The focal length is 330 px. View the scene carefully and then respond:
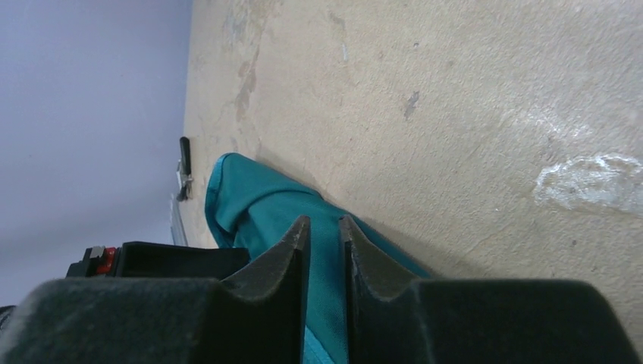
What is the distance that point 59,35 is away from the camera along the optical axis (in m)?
0.45

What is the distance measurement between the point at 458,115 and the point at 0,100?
62.6 centimetres

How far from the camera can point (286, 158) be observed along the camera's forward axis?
0.21 metres

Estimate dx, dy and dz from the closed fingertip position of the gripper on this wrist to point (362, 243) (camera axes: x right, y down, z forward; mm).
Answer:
(13, 3, -43)

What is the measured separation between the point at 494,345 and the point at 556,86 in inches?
3.01

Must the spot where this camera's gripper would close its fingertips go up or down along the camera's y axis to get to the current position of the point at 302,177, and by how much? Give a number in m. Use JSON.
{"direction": "up", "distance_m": 0.021}

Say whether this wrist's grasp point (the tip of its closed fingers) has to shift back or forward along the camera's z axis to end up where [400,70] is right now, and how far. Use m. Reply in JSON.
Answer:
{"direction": "back", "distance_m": 0.024}

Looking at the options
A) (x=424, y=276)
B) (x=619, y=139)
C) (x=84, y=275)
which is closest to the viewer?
(x=619, y=139)

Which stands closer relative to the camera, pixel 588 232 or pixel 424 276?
pixel 588 232

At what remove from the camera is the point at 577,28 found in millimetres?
77

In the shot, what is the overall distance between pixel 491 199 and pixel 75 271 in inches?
8.80

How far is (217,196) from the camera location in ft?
0.80

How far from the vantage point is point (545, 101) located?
8.3cm

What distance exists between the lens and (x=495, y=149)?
0.09 meters

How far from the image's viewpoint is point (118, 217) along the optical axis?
63.0cm

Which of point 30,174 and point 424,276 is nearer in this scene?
point 424,276

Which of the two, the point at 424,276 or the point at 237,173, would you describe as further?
the point at 237,173

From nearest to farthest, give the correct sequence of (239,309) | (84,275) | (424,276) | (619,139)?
(239,309) → (619,139) → (424,276) → (84,275)

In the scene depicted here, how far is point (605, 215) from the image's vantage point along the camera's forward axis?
0.240 ft

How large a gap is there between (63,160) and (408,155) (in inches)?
24.46

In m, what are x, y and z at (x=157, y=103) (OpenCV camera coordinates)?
(-0.289, -0.143, 0.554)

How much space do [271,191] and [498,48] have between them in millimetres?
142

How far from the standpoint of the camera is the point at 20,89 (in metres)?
0.46

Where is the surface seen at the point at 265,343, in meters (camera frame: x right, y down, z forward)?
(-0.011, 0.027, 0.057)

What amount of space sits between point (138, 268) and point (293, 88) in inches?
6.01

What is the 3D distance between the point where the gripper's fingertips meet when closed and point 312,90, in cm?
7.6

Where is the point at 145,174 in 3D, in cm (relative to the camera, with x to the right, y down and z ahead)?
(-34.0, -2.4, 61.1)
